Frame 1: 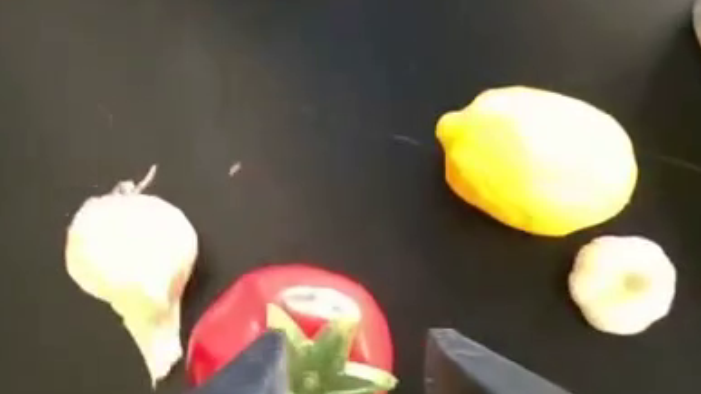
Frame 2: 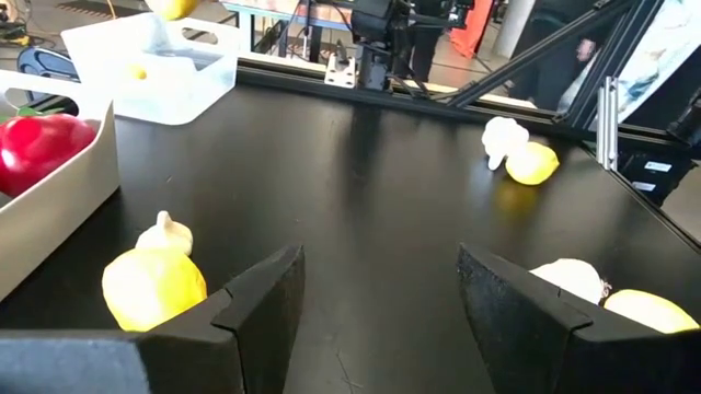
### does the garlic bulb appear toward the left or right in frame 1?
left

